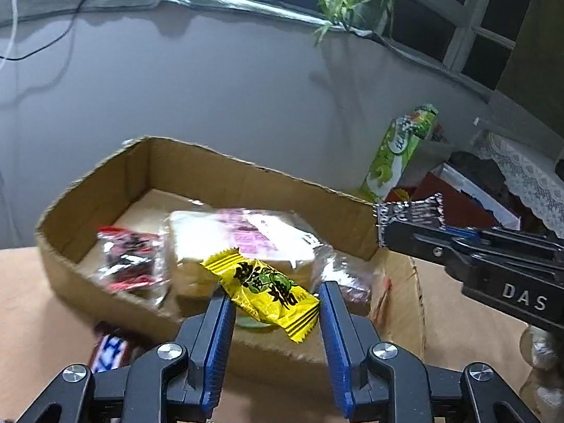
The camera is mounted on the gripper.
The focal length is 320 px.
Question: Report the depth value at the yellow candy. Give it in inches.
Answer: 4.4

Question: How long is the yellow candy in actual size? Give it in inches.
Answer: 1.9

